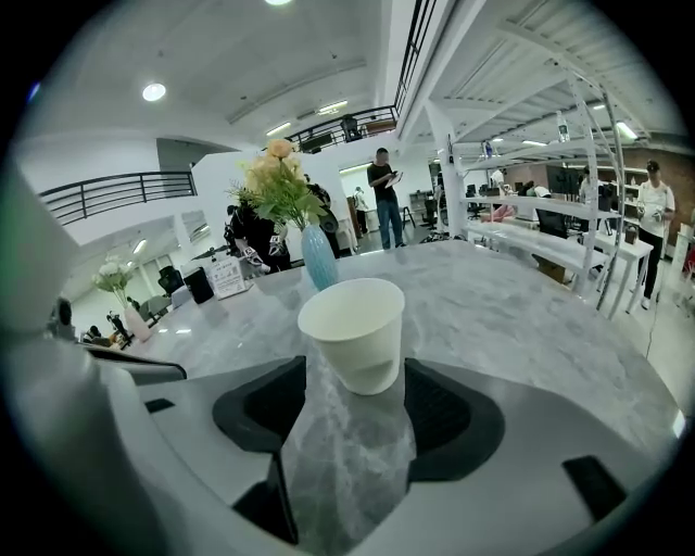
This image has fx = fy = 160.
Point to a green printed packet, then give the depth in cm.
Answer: There isn't a green printed packet in this view.
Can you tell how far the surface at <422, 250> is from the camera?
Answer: approx. 39.0 cm
